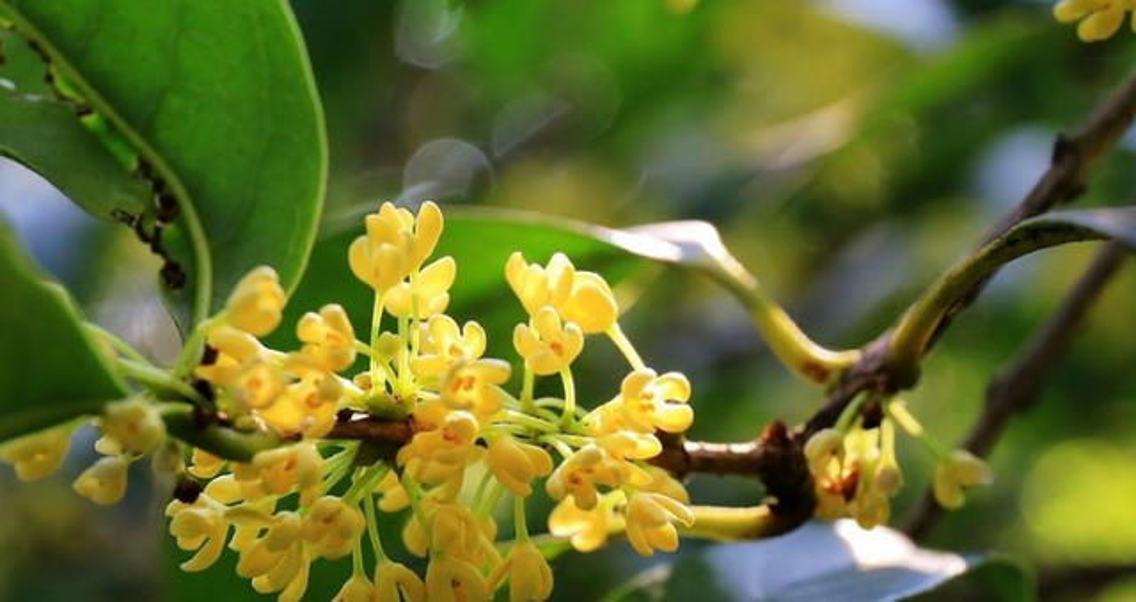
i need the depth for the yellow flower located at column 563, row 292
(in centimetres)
About 17.0 centimetres
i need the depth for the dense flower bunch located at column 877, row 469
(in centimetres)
About 18.2 centimetres
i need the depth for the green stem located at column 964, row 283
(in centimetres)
About 17.2 centimetres
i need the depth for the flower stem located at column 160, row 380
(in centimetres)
About 15.4 centimetres
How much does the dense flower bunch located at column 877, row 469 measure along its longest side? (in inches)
About 0.6 inches
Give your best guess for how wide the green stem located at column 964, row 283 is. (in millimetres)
About 2 millimetres
